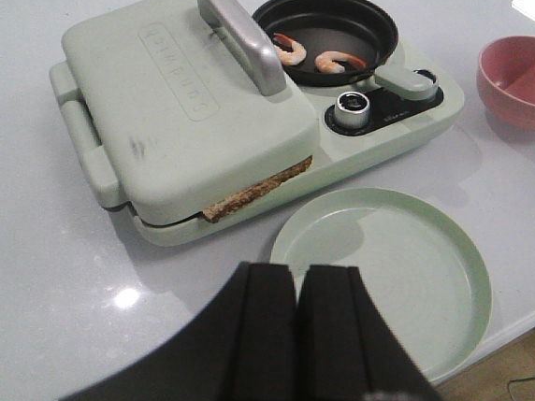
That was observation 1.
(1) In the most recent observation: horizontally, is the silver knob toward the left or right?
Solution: Right
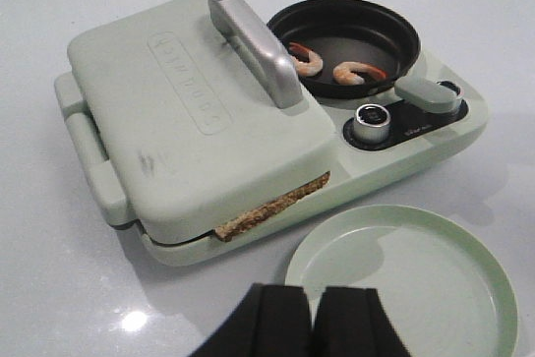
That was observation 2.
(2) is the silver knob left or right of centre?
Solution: Right
